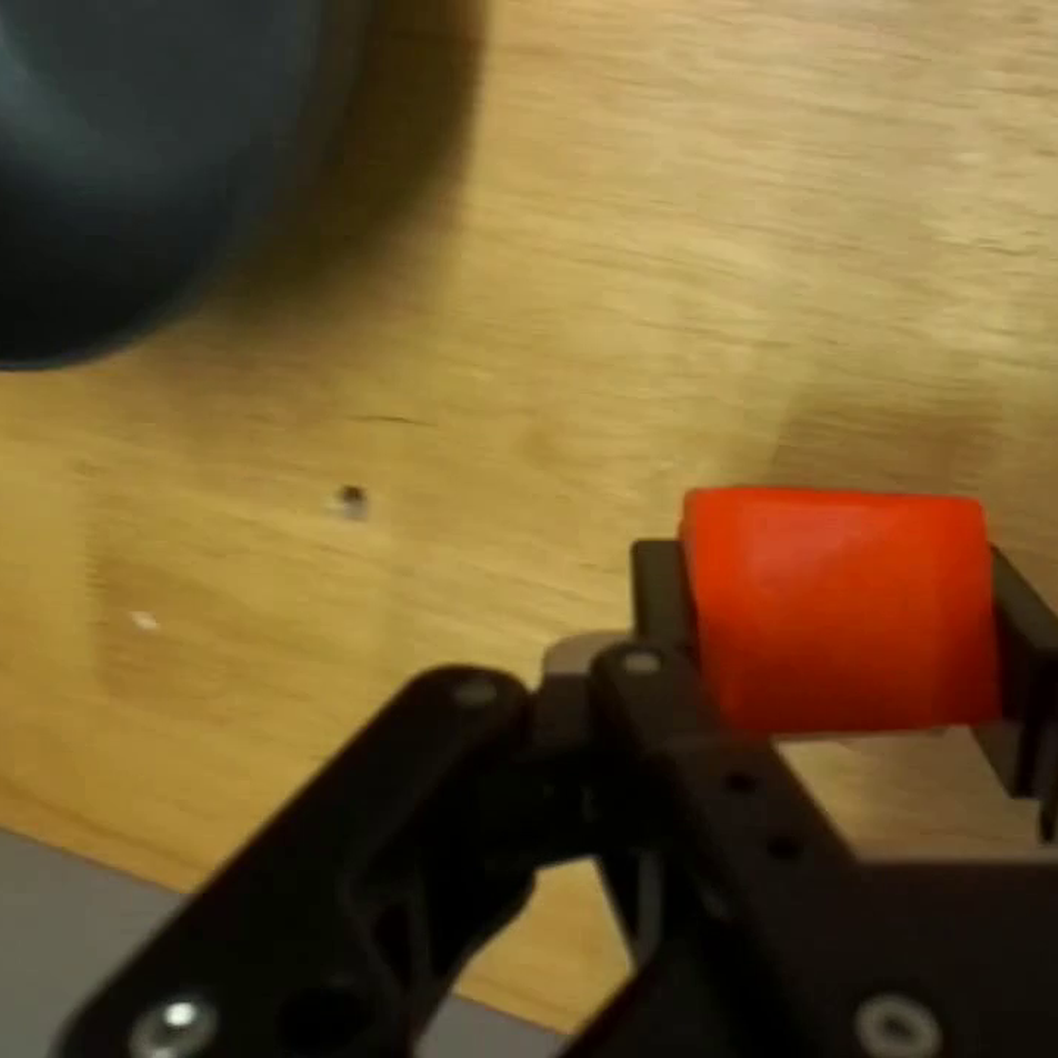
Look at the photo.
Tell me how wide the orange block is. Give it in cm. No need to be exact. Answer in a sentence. The orange block measures 4 centimeters across.
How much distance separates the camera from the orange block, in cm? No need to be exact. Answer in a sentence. The range from the camera to the orange block is 15 centimeters.
